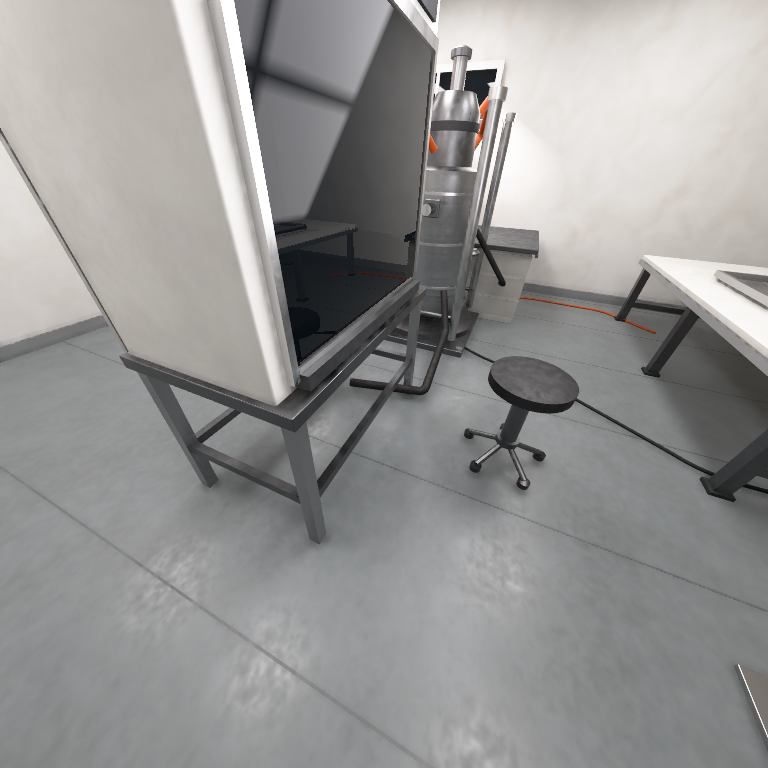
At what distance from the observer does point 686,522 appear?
1.580 m

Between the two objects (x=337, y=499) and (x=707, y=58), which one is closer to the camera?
(x=337, y=499)

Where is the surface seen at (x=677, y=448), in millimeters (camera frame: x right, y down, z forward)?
(2064, 454, 2014)

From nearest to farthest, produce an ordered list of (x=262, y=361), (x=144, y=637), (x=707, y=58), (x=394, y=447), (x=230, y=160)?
1. (x=230, y=160)
2. (x=262, y=361)
3. (x=144, y=637)
4. (x=394, y=447)
5. (x=707, y=58)

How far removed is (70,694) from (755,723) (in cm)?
239.3

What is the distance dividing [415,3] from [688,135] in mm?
4203

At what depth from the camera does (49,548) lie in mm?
1373

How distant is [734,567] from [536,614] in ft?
3.548

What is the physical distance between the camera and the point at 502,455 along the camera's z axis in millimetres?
1917

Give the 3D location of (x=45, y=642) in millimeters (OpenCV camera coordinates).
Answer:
(-1308, 999, 1106)

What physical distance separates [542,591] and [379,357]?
6.977 feet

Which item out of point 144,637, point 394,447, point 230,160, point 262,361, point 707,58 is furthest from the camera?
point 707,58

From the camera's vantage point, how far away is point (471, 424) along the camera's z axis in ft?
7.039

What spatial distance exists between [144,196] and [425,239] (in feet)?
7.946

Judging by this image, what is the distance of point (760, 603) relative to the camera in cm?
128.5

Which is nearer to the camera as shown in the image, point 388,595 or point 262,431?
point 388,595

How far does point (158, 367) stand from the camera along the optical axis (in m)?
1.082

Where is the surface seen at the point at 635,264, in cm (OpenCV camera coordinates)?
(350.2, -166.4, 398.6)

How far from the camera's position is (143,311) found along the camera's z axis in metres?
0.927

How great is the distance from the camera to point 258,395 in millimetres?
920

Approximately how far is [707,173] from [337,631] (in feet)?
18.497

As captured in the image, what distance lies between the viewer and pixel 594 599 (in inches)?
50.27

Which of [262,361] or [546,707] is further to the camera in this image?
[546,707]
